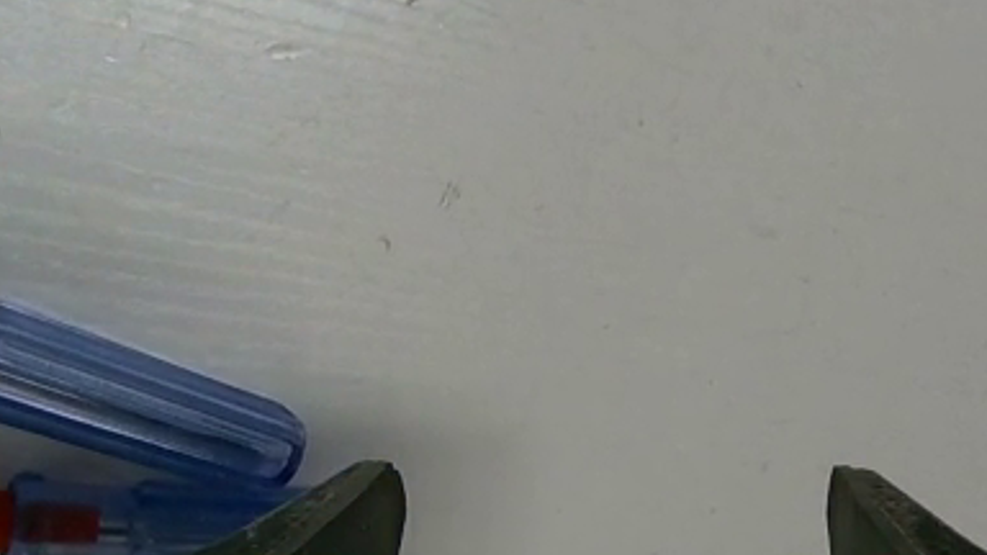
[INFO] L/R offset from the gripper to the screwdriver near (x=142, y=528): Left 10.1 centimetres.
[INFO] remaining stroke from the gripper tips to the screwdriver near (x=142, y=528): 2.7 centimetres.
